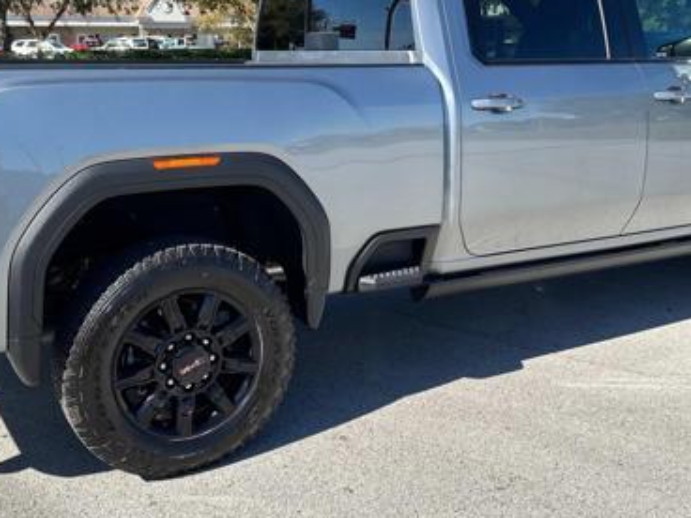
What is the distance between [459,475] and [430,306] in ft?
6.42

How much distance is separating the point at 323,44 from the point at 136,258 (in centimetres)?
180

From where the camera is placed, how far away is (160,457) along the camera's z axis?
301cm

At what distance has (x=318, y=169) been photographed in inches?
121

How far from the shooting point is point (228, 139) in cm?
286

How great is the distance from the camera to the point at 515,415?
141 inches

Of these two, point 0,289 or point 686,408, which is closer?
point 0,289

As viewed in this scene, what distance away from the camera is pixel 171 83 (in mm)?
2779

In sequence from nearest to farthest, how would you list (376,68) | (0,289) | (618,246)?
(0,289) < (376,68) < (618,246)

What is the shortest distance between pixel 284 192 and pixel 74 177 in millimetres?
750

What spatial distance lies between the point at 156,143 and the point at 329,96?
70 centimetres

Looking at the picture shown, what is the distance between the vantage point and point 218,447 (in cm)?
313

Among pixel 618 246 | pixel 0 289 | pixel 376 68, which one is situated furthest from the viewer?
pixel 618 246

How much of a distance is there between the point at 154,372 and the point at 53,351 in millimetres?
359

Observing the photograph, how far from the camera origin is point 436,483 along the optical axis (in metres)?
3.06

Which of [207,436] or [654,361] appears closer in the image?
[207,436]

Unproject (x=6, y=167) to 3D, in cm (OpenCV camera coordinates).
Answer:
(-105, -28, 252)

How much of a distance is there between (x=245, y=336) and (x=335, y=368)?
3.29ft

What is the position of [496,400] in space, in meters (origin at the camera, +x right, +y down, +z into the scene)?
(0.67, 0.63, 3.73)

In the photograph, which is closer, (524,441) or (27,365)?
(27,365)

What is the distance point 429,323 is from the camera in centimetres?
471

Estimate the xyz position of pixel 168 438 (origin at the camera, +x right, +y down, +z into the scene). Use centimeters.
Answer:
(-65, 65, 305)

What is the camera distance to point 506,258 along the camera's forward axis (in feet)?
12.3
